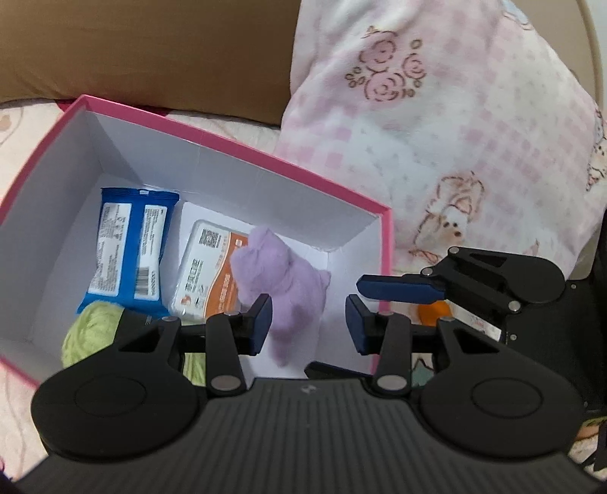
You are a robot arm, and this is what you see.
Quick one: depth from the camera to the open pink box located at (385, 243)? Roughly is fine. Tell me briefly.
Estimated at 22 centimetres.
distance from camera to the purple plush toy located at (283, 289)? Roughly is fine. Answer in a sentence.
I'd estimate 23 centimetres.
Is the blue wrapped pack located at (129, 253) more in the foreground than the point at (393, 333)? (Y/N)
N
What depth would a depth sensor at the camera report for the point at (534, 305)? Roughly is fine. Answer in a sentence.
I'd say 11 centimetres.
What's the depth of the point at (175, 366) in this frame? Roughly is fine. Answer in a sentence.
That's 7 centimetres.
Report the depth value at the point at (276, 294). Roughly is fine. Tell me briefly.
Approximately 23 centimetres.
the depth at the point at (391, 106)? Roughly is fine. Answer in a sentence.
I'd say 24 centimetres.
